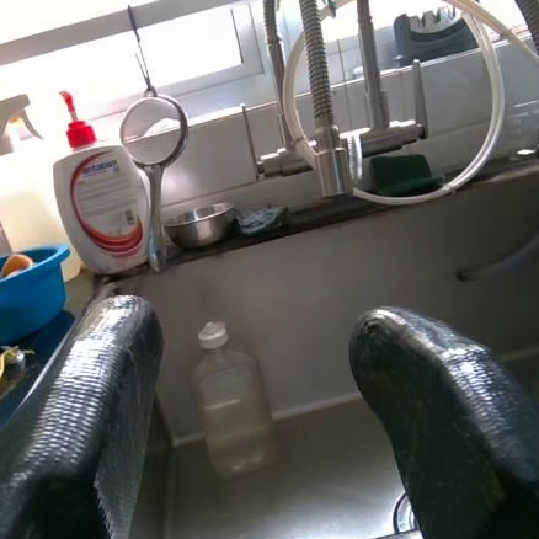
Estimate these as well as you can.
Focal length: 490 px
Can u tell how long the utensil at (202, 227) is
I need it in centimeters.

7.5 centimeters

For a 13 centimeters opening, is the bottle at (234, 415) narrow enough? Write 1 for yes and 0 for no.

1

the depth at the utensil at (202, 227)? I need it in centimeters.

53.1 centimeters

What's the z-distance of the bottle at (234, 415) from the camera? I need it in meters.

0.522 meters

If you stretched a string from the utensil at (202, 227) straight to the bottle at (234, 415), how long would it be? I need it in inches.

8.0 inches

